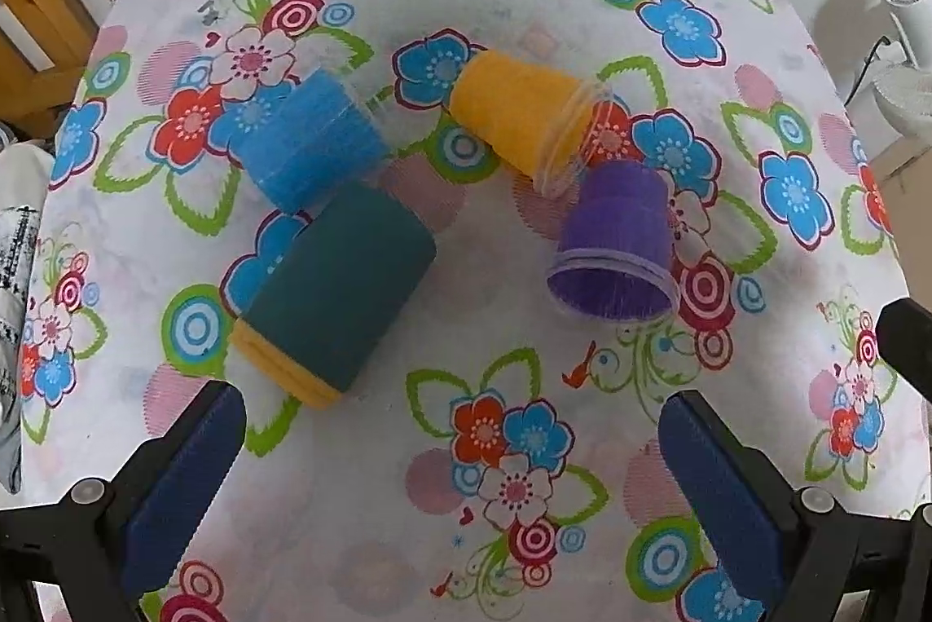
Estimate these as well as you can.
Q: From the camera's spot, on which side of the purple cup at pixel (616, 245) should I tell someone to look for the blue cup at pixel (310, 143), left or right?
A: left
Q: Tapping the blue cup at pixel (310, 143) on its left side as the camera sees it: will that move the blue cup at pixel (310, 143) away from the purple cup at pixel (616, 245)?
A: no
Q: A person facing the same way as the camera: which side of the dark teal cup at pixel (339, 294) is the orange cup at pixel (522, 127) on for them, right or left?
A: right
